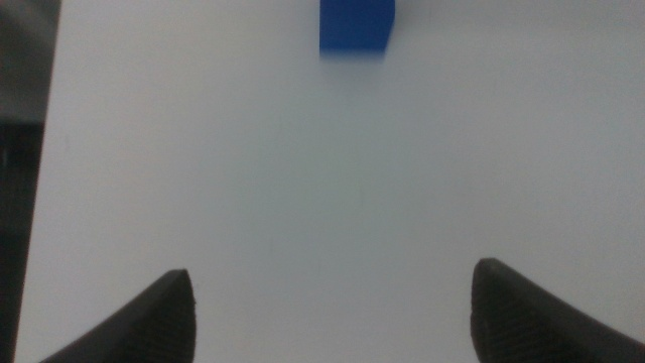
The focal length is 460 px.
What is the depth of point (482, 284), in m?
0.110
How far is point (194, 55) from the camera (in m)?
0.355
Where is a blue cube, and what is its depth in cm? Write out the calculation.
Pixel: (355, 25)
Endpoints: (319, 27), (392, 27)
Apparent span = 392 − 319 = 73 px
Real span ≈ 4.9 cm
Depth = focal length × real span / apparent span = 460 × 4.9 / 73 = 30.9 cm
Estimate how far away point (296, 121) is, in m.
0.344
